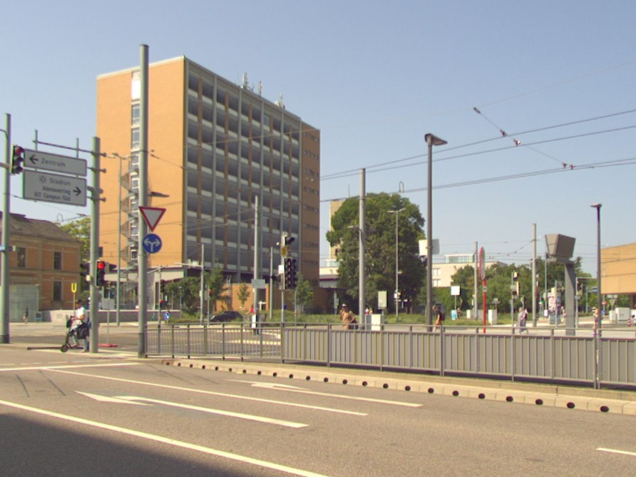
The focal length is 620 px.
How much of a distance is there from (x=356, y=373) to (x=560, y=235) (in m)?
9.93

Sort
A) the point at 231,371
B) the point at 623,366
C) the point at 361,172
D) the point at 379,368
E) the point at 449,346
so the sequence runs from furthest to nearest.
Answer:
the point at 361,172
the point at 231,371
the point at 379,368
the point at 449,346
the point at 623,366

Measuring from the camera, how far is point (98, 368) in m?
15.3

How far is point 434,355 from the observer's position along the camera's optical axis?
1184 centimetres

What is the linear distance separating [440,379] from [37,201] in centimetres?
1394

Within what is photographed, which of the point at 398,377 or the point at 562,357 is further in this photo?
the point at 398,377

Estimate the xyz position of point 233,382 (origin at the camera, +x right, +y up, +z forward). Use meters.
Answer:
(-1.67, -2.79, 12.28)

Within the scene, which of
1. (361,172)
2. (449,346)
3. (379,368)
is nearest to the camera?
(449,346)

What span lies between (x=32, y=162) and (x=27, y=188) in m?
0.80

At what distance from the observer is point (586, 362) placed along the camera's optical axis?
996 centimetres

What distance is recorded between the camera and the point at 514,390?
10360 mm

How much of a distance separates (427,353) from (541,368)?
2213 mm

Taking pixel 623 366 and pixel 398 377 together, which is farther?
pixel 398 377

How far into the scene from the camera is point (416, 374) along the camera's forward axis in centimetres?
1209

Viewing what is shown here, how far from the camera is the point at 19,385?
444 inches

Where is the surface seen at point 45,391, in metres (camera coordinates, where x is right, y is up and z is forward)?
(-4.51, -2.47, 10.29)

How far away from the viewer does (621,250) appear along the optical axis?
6167cm

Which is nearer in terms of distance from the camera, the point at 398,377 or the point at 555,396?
the point at 555,396

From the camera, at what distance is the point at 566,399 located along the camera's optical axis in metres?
9.54

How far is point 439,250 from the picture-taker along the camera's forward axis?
12.3 m

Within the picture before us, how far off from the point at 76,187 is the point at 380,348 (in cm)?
1242

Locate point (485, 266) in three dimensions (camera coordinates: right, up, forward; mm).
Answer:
(6124, -994, 22644)

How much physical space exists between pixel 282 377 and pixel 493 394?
4992 mm
